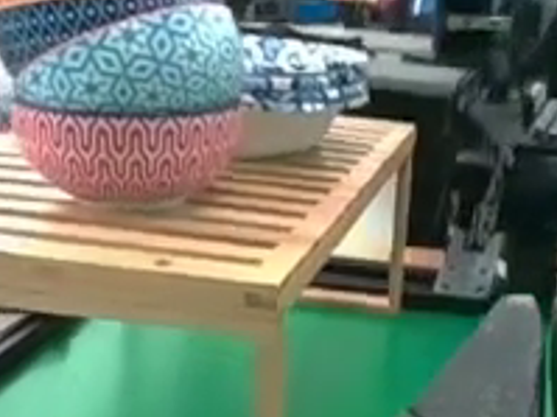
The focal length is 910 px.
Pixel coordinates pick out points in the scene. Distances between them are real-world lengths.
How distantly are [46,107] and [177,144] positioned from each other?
2.43 inches

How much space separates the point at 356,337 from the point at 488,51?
256 mm

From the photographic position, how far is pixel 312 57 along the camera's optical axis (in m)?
0.586

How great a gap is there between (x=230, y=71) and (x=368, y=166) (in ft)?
0.542

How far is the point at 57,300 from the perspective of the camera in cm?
42.7

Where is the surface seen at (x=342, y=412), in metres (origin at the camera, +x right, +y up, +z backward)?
(0.046, -0.139, -0.625)

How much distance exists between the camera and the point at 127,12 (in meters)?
0.443

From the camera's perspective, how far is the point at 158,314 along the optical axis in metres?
0.416

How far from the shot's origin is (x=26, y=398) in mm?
647

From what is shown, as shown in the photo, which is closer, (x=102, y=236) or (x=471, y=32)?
(x=102, y=236)

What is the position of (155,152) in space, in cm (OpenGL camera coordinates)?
(-5.7, 2.7, -45.7)

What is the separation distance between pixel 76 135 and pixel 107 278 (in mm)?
76

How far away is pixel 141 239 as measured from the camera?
0.446 metres

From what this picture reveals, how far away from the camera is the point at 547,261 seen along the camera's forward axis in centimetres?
77.5

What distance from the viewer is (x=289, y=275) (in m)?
0.413

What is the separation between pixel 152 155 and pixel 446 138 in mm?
740

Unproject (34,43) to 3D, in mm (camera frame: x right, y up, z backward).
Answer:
(-110, 78, -451)

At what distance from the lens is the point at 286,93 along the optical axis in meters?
0.566

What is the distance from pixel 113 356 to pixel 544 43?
385 millimetres
